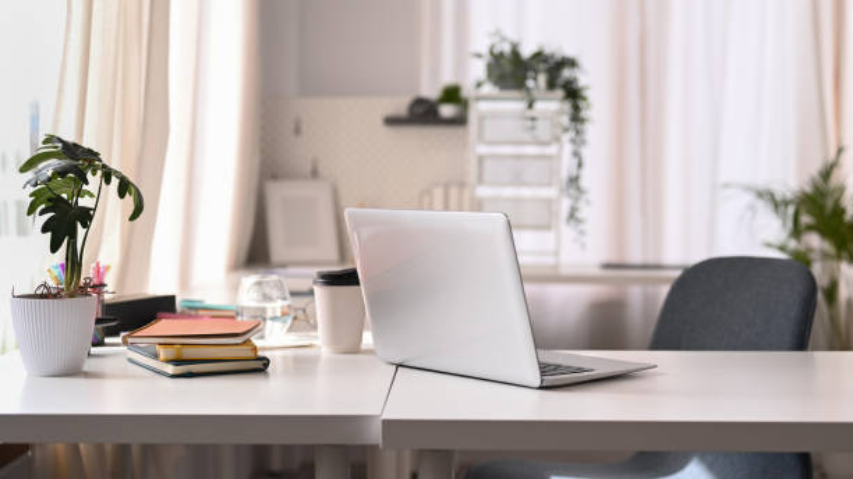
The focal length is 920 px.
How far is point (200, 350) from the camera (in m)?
1.379
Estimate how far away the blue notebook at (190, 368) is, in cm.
138.2
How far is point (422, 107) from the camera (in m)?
3.906
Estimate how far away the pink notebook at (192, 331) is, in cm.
141.6
